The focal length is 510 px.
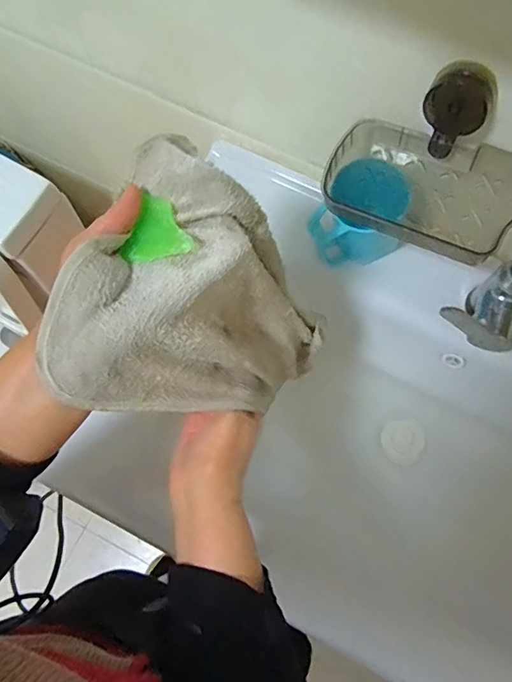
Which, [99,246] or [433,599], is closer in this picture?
[99,246]

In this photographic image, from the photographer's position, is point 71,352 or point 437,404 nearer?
point 71,352

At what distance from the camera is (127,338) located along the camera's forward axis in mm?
308

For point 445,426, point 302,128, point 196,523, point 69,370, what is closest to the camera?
point 69,370

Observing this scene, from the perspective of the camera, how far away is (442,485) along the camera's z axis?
0.67 meters

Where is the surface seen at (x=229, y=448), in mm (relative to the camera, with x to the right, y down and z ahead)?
(-20, 80, 375)

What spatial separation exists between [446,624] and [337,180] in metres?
0.55

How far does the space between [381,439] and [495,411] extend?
151 mm

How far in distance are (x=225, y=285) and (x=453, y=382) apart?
0.43 meters

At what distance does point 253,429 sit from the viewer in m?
0.40

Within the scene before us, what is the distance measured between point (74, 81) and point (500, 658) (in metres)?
1.14

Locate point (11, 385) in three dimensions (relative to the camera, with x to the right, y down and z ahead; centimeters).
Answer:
(-14.6, 2.7, 30.2)

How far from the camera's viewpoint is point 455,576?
63.6 centimetres

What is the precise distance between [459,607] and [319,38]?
669 millimetres

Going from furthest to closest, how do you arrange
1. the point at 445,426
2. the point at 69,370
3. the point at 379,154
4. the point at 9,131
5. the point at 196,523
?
the point at 9,131 > the point at 445,426 > the point at 379,154 > the point at 196,523 > the point at 69,370

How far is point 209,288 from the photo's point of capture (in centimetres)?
34.6

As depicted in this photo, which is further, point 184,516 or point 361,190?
point 361,190

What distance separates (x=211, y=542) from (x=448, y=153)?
0.43 meters

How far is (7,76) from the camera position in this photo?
3.103ft

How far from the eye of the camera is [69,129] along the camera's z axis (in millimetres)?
1099

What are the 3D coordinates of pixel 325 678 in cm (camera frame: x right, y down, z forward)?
(15.9, 77.6, 116.6)

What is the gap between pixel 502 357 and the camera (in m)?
0.64

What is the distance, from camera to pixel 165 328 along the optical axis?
12.70 inches
